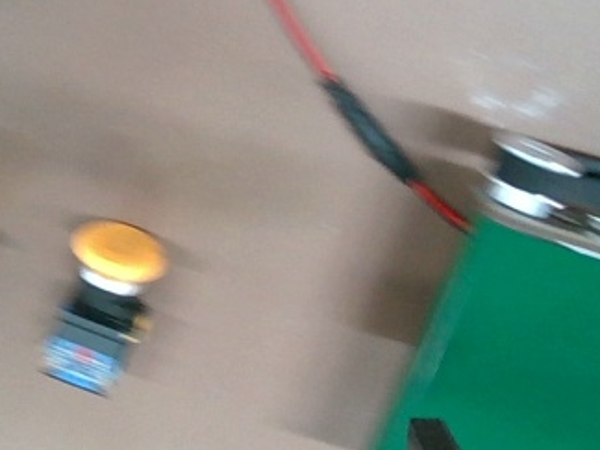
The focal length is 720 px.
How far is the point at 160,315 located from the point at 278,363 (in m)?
0.07

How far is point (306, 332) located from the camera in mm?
364

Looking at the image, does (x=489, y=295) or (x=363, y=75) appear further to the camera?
(x=363, y=75)

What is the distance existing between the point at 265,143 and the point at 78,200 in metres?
0.09

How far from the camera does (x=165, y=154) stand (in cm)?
32.4

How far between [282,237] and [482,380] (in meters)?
0.11

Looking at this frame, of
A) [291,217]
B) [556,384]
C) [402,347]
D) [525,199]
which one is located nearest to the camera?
[525,199]

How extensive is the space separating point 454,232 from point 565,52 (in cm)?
9.2

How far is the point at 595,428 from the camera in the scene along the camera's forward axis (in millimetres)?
298

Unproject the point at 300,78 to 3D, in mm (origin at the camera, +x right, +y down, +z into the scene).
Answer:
(0, -64, 308)

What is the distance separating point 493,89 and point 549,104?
2.5cm

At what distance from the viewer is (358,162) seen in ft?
1.07

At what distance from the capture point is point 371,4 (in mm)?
295

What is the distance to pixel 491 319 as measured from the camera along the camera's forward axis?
0.28m

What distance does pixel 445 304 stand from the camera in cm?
28.3

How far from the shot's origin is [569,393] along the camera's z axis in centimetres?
29.2

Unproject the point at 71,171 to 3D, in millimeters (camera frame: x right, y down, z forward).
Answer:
(-107, -25, 328)

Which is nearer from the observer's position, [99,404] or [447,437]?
[447,437]

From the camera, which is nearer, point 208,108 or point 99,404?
point 208,108

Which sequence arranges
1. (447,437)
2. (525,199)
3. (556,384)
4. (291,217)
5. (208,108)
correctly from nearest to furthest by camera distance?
(447,437)
(525,199)
(556,384)
(208,108)
(291,217)

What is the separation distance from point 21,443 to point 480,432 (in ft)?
0.82

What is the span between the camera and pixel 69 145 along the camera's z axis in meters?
0.32

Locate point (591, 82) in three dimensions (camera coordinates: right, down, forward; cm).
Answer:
(12.3, -6.1, 30.8)
